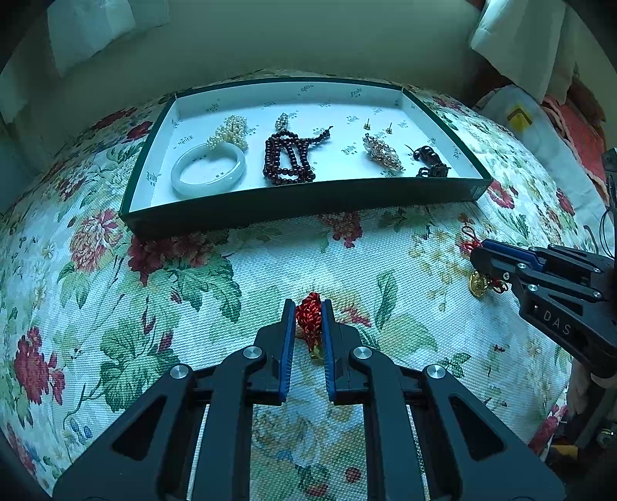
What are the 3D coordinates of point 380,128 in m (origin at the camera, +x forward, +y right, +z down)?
(0.259, 0.090, -0.150)

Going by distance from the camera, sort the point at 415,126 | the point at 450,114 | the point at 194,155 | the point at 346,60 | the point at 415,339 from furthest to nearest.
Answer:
the point at 346,60
the point at 450,114
the point at 415,126
the point at 194,155
the point at 415,339

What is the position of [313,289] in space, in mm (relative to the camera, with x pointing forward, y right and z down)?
(149, 3, 26)

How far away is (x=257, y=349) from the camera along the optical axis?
0.079 metres

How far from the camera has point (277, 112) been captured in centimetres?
25.6

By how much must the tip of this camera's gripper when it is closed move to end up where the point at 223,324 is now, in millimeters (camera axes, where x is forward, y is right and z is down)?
(1, -51, 11)

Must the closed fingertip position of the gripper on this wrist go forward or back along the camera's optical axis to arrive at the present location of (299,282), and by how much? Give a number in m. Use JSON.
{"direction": "forward", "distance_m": 0.020}

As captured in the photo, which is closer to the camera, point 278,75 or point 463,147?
point 463,147

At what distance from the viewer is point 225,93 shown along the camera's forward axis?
9.66 inches

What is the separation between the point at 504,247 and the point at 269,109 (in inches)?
11.52

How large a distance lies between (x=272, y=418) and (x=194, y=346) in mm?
62

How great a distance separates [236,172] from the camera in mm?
184

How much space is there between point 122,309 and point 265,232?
12.1cm

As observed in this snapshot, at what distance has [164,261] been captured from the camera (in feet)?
0.485

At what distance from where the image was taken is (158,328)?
0.124 meters

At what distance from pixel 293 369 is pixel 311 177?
5.61 inches

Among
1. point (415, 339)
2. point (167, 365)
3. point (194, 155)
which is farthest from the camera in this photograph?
point (194, 155)

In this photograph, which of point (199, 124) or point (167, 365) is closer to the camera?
point (167, 365)

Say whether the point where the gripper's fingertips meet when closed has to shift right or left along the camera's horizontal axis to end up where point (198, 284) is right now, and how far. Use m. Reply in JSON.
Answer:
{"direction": "left", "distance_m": 0.071}

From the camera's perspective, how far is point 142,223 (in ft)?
0.441

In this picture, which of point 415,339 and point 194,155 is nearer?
point 415,339

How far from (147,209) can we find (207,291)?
6.7 centimetres

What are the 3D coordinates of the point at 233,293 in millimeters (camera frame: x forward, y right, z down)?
(142, -47, 28)

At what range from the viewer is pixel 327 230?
0.173 meters

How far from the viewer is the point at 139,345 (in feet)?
0.379

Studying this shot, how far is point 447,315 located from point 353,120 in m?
0.243

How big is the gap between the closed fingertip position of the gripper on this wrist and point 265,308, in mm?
27
